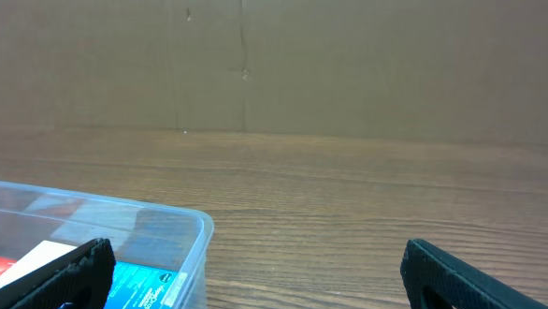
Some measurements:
The container near (14, 215) lies roughly 32.6 cm from the fingertips.
